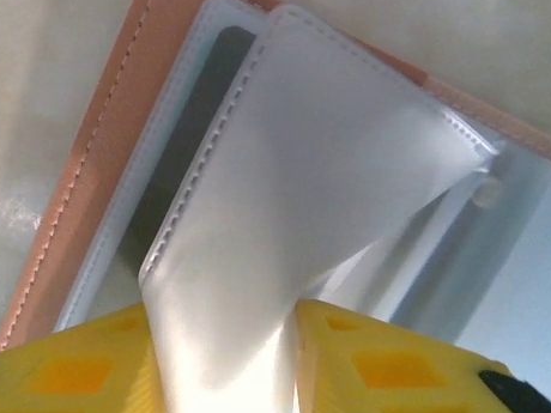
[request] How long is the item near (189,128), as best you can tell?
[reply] 54 mm.
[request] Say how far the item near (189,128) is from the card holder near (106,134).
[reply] 19 mm.
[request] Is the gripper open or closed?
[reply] Open
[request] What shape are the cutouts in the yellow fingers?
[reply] They are roughly rectangular with rounded corners.
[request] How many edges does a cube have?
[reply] A cube has twelve edges.
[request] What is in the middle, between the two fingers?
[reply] It is a clear, flexible plastic sleeve.
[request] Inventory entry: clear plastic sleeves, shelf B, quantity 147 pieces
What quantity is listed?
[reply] 147 pieces
